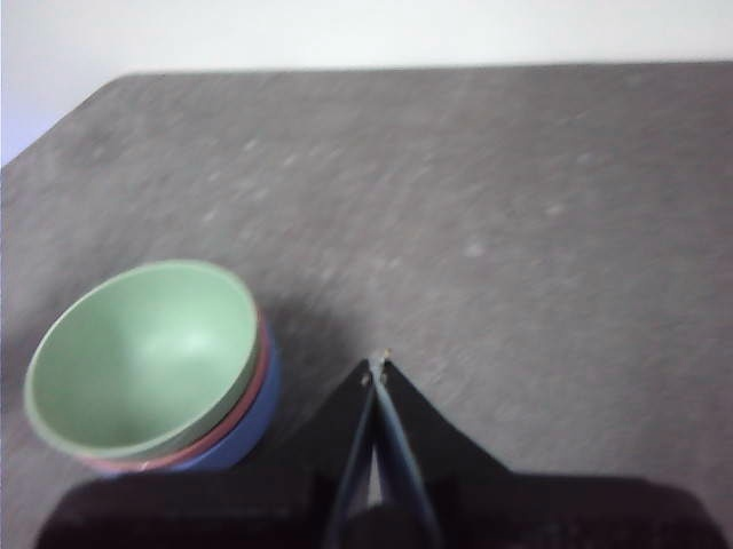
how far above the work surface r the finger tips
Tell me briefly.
The drop is 24.6 cm.
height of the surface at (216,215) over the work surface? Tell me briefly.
It's 0.0 cm up.
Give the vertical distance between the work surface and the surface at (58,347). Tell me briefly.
It's 11.0 cm up.
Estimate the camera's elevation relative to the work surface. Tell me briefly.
The camera is at 36.0 cm.
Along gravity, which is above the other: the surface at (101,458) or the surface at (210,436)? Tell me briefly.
The surface at (101,458) is higher.
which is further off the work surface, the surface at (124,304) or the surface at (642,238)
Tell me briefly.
The surface at (124,304) is higher.
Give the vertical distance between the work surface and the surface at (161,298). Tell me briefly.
It's 8.4 cm up.
